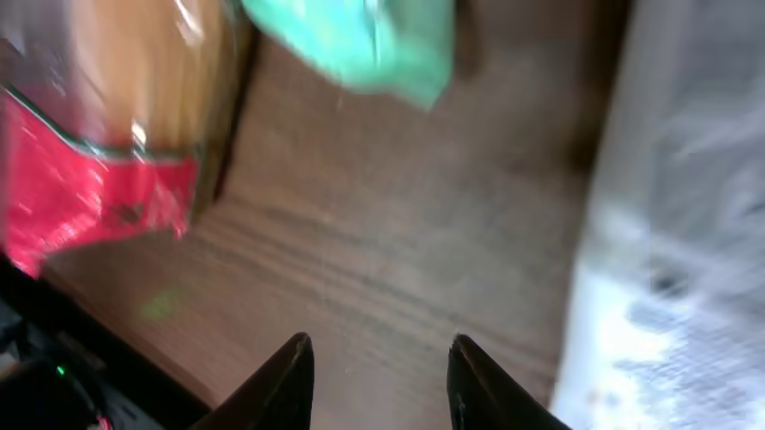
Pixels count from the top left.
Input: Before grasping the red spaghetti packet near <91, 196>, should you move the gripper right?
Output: no
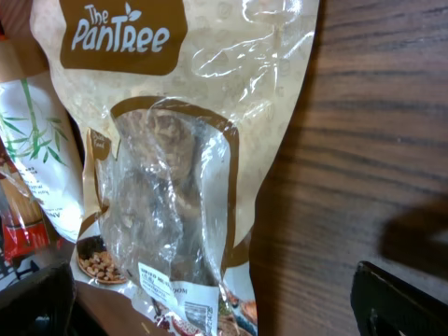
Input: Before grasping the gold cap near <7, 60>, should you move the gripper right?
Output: no
